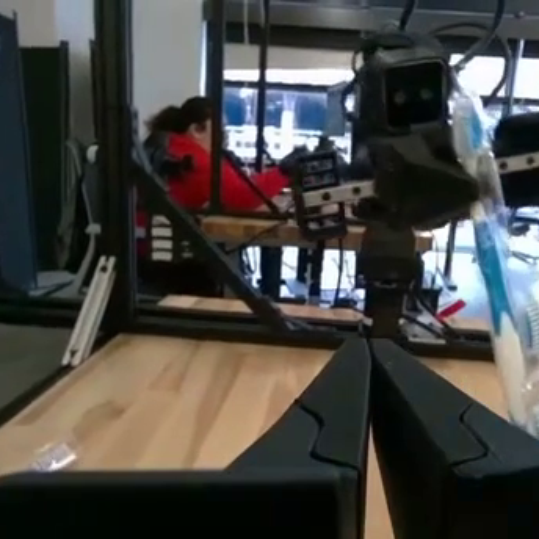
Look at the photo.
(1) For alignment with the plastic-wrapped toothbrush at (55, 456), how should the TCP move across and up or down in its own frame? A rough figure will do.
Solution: Left: 24 cm, down: 23 cm.
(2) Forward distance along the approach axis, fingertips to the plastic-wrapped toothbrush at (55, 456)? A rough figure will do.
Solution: 25 cm.
